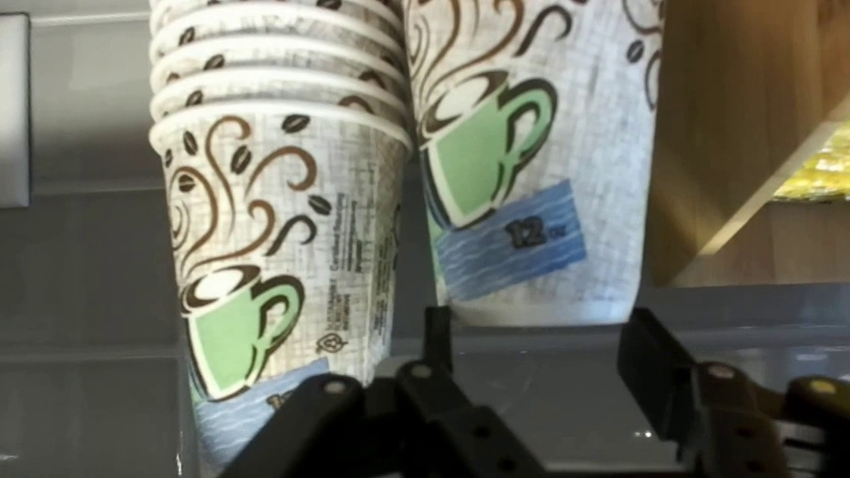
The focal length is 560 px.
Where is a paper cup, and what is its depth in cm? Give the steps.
Pixel: (535, 69)
Endpoints: (421, 163), (650, 163)
Span in the image = 650 - 421 = 229 px
Real span ≈ 5.6 cm
Depth = focal length × real span / span in the image = 560 × 5.6 / 229 = 13.7 cm
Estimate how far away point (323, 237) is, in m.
0.16
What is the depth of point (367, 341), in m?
0.17
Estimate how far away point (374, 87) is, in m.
0.17
